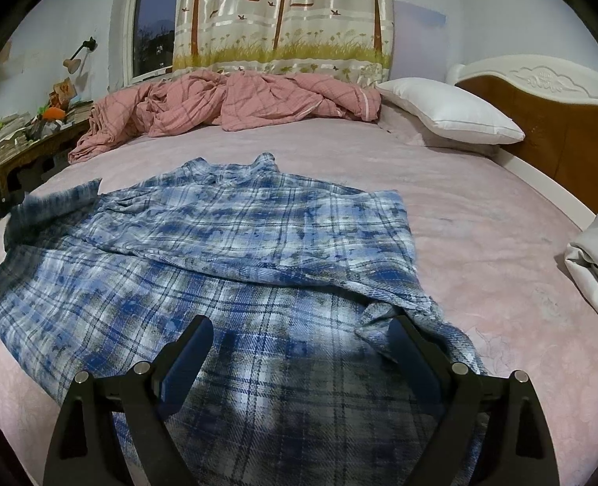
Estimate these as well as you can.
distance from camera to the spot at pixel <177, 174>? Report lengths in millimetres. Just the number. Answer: 386
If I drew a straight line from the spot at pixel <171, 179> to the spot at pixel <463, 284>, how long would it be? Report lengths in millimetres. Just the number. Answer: 451
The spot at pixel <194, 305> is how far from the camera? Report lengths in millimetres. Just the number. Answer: 150
